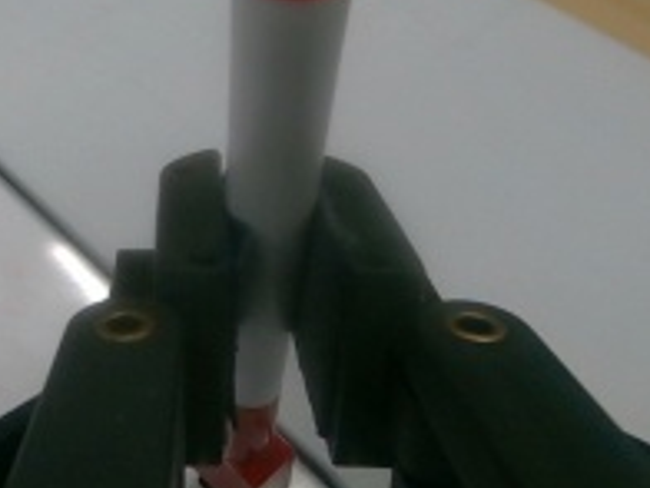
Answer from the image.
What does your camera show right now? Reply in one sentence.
Two dark gripper fingers are holding a white, marker-like cylinder with red at its ends, above a pale surface crossed by a dark line.
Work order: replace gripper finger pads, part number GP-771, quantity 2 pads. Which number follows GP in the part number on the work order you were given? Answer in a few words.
771
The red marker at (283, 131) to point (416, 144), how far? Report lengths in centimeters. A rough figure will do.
16cm
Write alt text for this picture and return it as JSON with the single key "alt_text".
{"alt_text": "Close-up of a dark two-fingered gripper pinching a white and red marker-like object over a pale surface."}
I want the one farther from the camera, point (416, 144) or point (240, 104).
point (416, 144)
